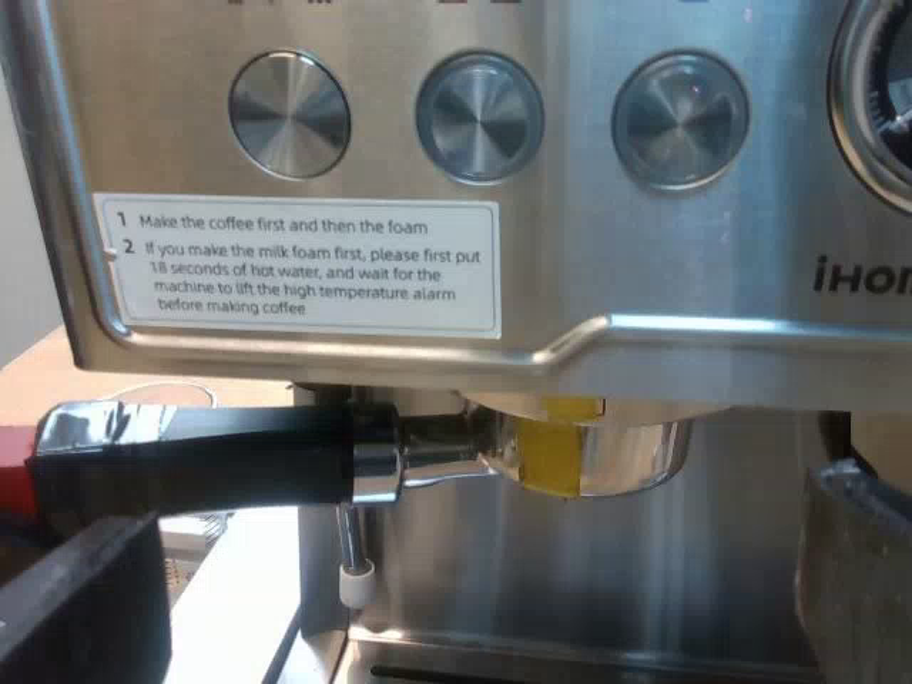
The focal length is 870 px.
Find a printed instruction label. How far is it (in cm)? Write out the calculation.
Position in the image: (356, 267)
Edge pixels: (111, 261), (499, 270)
Apparent span = √((499 − 111)² + (270 − 261)²) = 388 px
Real span ≈ 7.0 cm
Distance = focal length × real span ÷ apparent span = 870 × 7.0 ÷ 388 = 15.7 cm
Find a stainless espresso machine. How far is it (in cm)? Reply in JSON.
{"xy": [596, 235], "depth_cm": 14.4}
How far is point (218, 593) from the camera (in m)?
0.363
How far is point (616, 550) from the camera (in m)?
0.302
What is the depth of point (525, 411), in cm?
18.1
